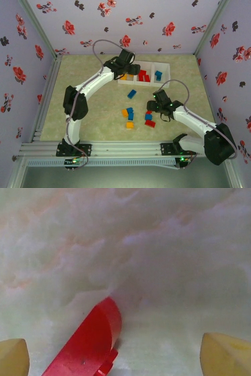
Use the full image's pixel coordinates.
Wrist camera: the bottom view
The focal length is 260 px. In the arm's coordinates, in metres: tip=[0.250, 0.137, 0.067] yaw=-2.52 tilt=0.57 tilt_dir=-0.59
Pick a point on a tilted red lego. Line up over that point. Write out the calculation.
Tilted red lego: at (77, 356)
Spot straight below the gripper: (135, 319)
Offset right in the picture ≈ -0.023 m
Offset up in the picture ≈ -0.012 m
Picture right, in the arm's axes = (cos(yaw), sin(yaw)) = (cos(-2.52), sin(-2.52)) = (-0.813, -0.582)
Picture up, in the arm's axes = (-sin(yaw), cos(yaw)) = (0.582, -0.813)
Move = offset right · picture right + offset up · picture up = -0.023 · (-0.813, -0.582) + (-0.012) · (0.582, -0.813) = (0.012, 0.023) m
New position = tip + move = (0.250, 0.137) + (0.012, 0.023) = (0.262, 0.160) m
Length of the move = √(0.012² + 0.023²) = 0.026 m
Lined up before moving (within 0.02 m)? 0.026 ≥ 0.02, so no
